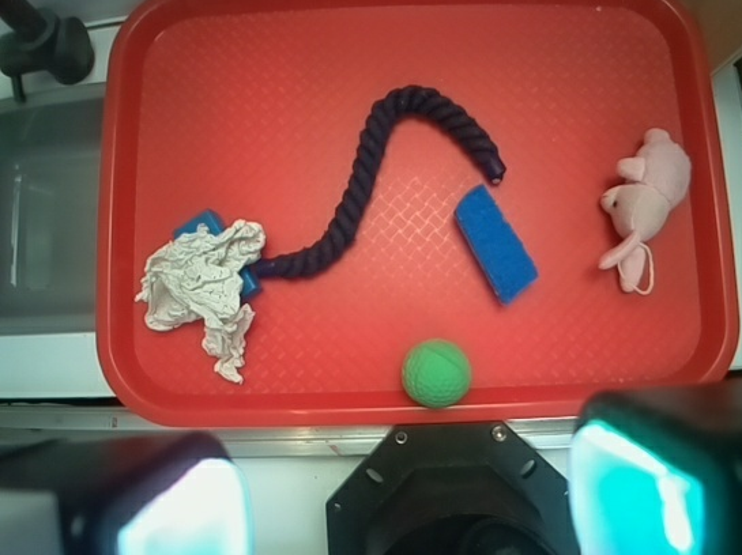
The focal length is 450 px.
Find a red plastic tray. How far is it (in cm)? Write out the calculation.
Position in the image: (410, 49)
Edges: (99, 206), (725, 184)
Apparent span = sqrt((725 - 99)^2 + (206 - 184)^2) = 626 px
Actual span ≈ 41.0 cm
Distance = focal length * actual span / apparent span = 450 * 41.0 / 626 = 29.5 cm
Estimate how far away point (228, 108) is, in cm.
29.6
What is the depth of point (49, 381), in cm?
28.4
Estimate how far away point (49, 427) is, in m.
0.282
